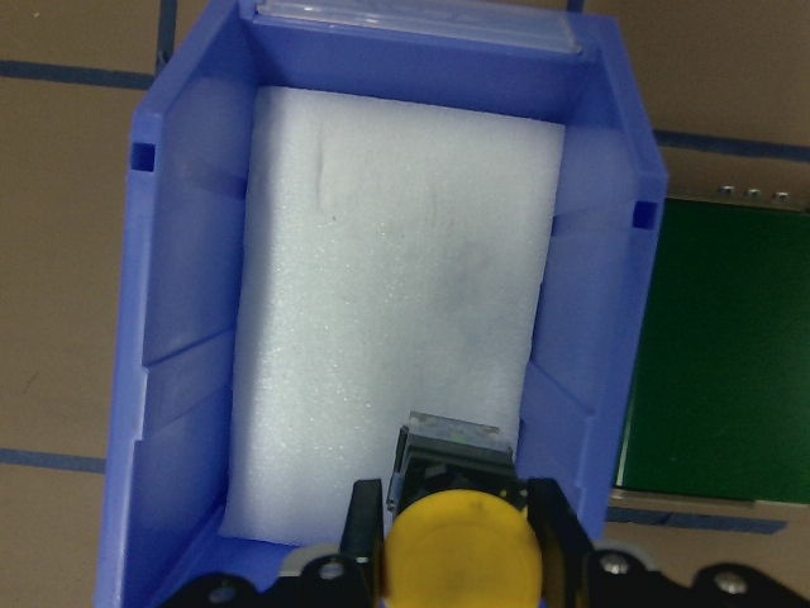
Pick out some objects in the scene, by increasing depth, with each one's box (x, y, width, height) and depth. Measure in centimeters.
- blue plastic bin: [95, 0, 571, 608], 24.8 cm
- green board: [618, 200, 192, 303], 29.9 cm
- white foam sheet: [221, 87, 343, 458], 33.0 cm

